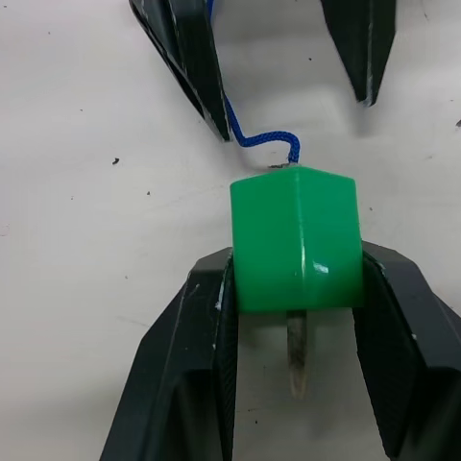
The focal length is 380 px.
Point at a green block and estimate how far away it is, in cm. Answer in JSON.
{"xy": [295, 213], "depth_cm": 7.7}
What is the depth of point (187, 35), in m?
0.086
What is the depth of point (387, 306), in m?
0.069
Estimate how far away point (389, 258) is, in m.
0.078
